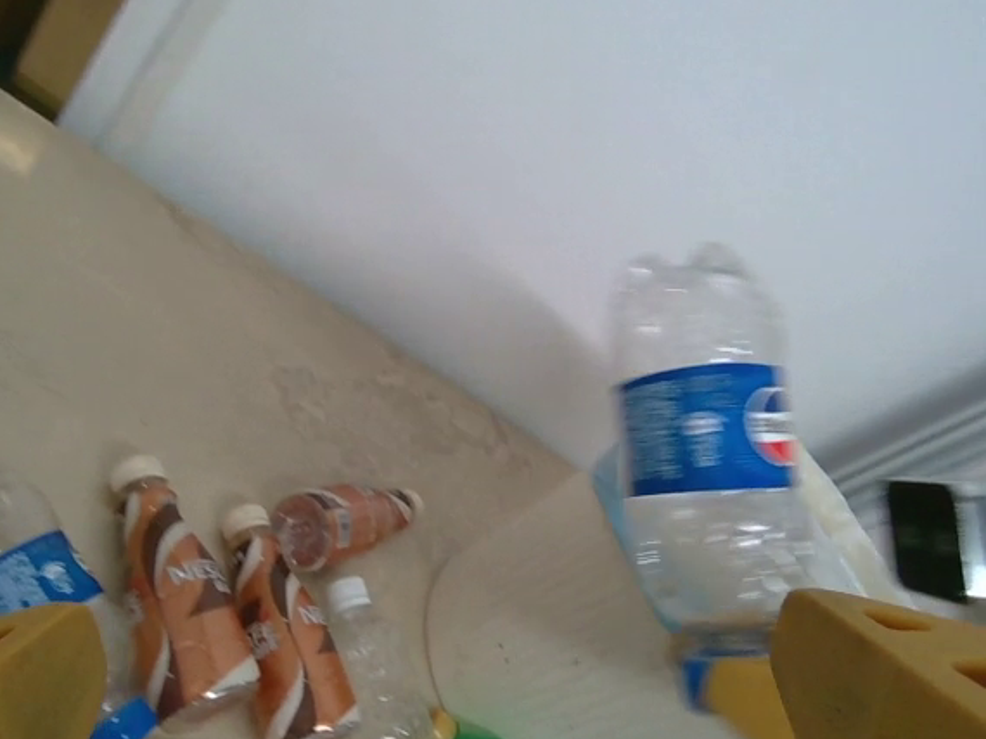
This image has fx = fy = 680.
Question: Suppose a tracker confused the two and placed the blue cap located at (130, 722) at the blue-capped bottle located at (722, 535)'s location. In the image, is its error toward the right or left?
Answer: right

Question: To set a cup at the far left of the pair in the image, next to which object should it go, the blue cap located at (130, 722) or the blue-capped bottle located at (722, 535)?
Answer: the blue cap

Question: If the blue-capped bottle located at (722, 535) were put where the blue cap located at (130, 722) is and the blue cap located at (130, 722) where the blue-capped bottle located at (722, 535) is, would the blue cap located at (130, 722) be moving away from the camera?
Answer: no

